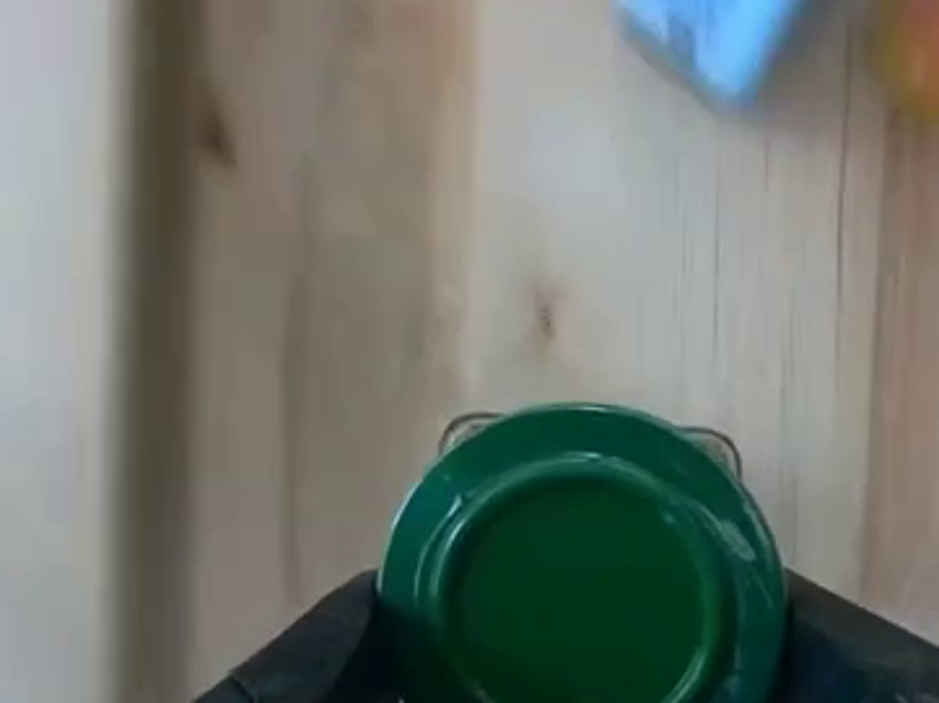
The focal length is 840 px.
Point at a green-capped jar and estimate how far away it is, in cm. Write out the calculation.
Pixel: (579, 603)
Edges: (390, 631), (781, 578)
Apparent span = √((781 − 390)² + (631 − 578)²) = 395 px
Real span ≈ 4.1 cm
Depth = focal length × real span ÷ apparent span = 840 × 4.1 ÷ 395 = 8.7 cm
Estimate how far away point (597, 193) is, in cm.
21.4
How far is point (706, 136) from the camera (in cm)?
21.1
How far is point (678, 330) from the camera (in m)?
0.213
